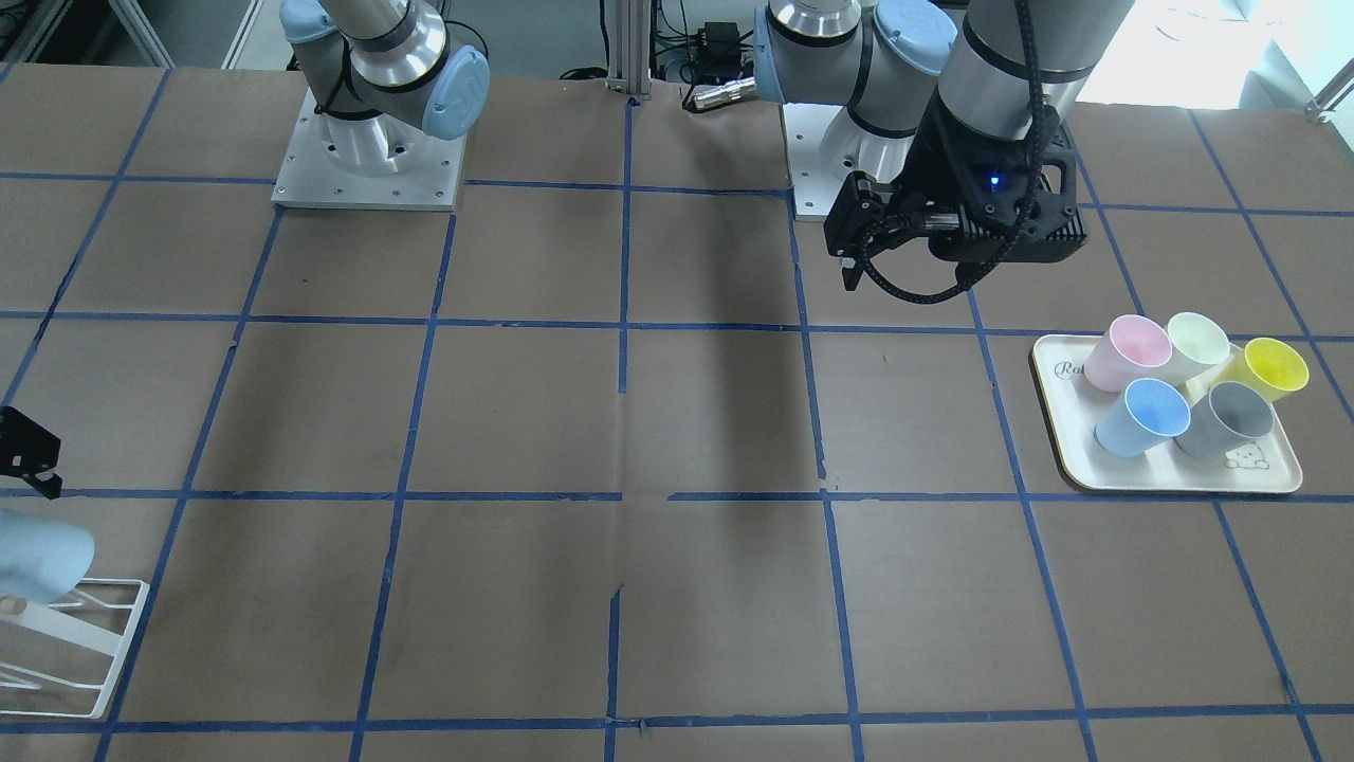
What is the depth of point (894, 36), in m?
0.921
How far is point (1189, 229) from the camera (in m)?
1.098
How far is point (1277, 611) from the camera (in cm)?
82.6
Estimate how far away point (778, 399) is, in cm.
93.0
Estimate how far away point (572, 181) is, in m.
1.096
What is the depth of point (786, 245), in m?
1.052
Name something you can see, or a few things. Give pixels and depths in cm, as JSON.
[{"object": "pink cup on tray", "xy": [1133, 344], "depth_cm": 93.6}, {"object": "grey cup on tray", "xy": [1229, 414], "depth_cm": 88.8}, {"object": "yellow cup on tray", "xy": [1266, 364], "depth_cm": 92.3}, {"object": "white plastic tray", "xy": [1269, 461], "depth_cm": 90.9}, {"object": "blue cup on tray", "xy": [1150, 413], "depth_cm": 89.5}, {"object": "pale green cup on tray", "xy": [1196, 344], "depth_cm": 93.7}]
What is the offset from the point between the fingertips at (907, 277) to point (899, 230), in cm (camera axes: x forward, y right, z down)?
-7.4, -2.8, -2.2
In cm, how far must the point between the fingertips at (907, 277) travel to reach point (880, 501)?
36.5
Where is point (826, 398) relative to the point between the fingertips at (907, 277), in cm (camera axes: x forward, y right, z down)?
35.2, 0.7, 10.1
